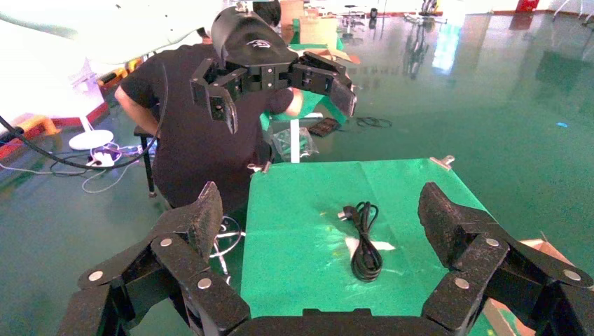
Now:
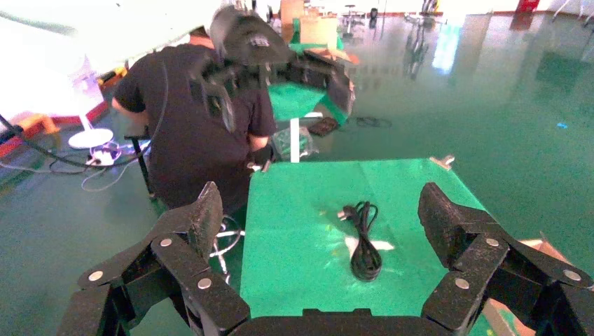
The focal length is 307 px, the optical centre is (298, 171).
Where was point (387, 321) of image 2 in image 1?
on the gripper
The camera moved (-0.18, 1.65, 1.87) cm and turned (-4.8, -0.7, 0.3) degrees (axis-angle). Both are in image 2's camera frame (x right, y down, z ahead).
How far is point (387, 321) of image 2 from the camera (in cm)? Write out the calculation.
In image 1: it moves with the camera, so can't triangulate
Depth ~ 6.8 cm
